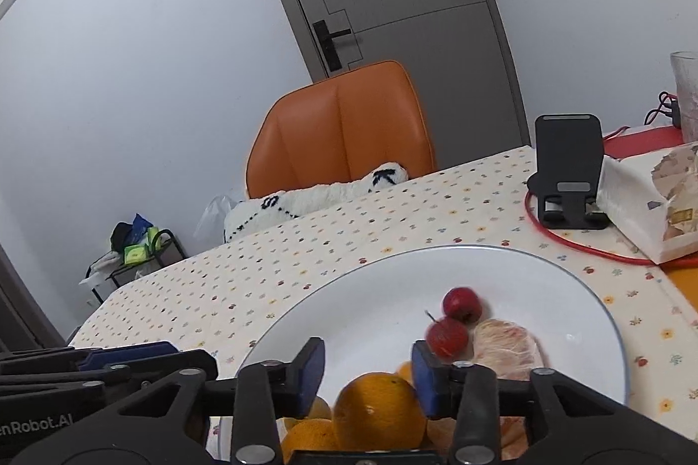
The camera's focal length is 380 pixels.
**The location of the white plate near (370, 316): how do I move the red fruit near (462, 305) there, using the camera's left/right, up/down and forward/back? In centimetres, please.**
left: 5.2 centimetres, then down: 1.1 centimetres, then forward: 3.5 centimetres

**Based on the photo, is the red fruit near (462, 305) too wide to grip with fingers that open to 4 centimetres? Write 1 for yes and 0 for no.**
0

